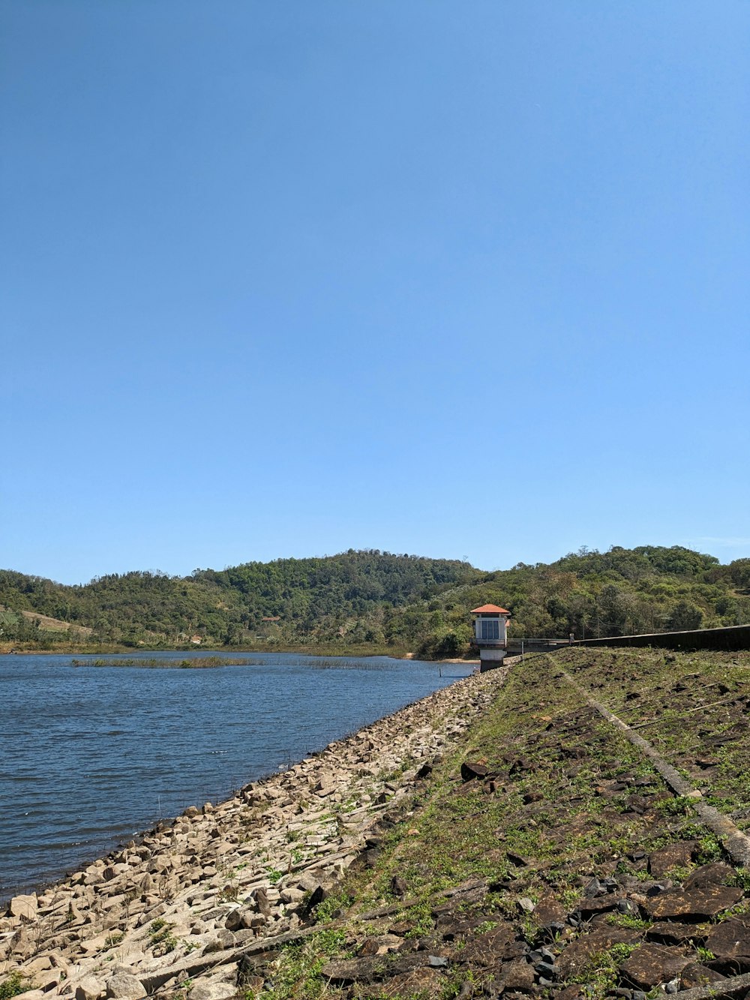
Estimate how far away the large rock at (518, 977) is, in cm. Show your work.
Opposite edges: (501, 975), (534, 975)
Physical size ≈ 24.3 cm
Size in the image = 534 − 501 = 33 px
Focal length ≈ 660 px
Distance = focal length × physical size / size in the image = 660 × 24.3 / 33 = 486.0 cm
